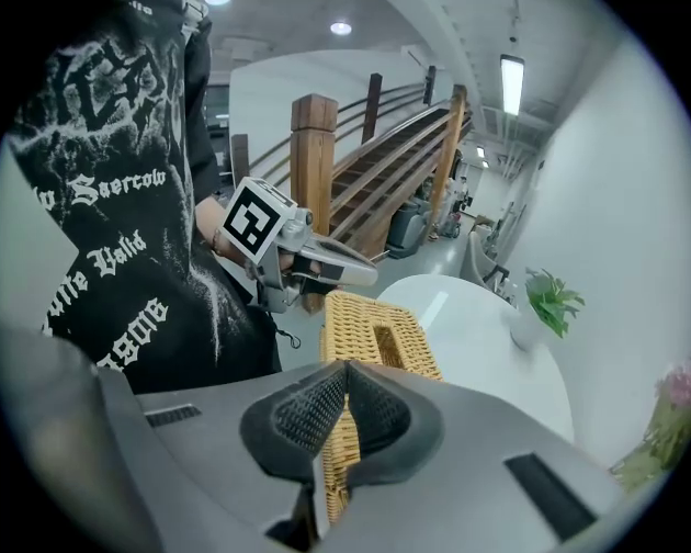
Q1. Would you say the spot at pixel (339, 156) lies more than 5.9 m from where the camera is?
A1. no

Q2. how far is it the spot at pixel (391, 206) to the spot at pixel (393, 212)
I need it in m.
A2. roughly 0.10 m

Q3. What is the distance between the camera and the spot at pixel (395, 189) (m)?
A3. roughly 1.63 m

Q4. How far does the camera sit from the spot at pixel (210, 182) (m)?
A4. roughly 0.19 m

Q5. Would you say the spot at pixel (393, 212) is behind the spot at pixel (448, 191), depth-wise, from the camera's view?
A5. no

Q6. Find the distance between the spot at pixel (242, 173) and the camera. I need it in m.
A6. roughly 1.60 m

